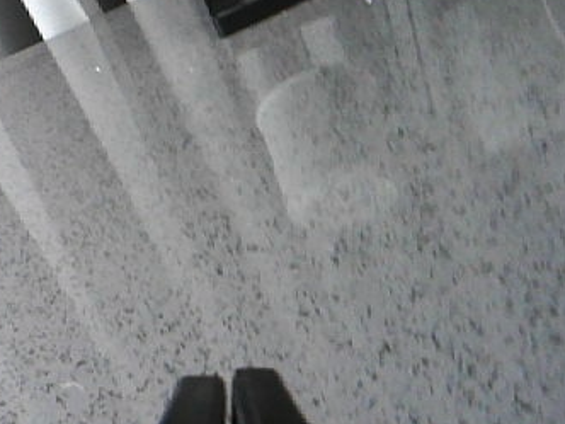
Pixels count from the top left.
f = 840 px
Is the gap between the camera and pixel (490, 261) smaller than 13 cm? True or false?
false
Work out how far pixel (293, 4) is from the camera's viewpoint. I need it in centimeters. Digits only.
55.5
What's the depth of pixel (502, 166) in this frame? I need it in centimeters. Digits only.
30.2
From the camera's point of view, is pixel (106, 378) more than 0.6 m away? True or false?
false
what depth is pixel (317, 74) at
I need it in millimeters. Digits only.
442
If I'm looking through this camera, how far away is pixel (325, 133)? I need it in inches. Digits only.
14.9
